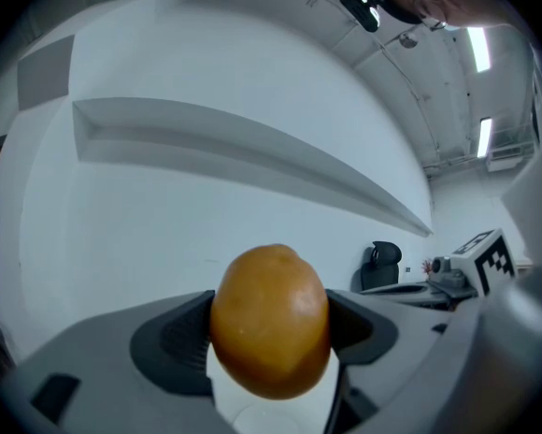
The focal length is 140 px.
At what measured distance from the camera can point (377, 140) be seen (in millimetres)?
806

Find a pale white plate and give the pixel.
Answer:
(264, 427)

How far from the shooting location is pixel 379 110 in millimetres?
1078

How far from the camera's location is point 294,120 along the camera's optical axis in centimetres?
44.8

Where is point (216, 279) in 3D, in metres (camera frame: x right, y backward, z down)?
(-0.183, -0.427, 0.206)

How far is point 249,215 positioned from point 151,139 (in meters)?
0.45

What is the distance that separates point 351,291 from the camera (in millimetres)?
713

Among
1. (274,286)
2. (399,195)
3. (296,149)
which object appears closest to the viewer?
(274,286)

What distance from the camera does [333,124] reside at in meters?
0.56

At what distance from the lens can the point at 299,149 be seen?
1.639 feet

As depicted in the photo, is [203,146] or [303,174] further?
[303,174]

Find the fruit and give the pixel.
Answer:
[270, 321]

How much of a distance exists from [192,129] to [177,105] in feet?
0.37

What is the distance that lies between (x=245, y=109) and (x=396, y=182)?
118.6 cm

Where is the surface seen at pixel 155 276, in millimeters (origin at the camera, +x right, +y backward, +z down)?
(-360, -345, 181)

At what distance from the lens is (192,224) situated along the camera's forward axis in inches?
16.41

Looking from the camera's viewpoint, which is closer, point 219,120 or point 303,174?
point 219,120

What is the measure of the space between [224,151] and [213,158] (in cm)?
5.2

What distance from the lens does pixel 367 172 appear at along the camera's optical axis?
0.64 meters
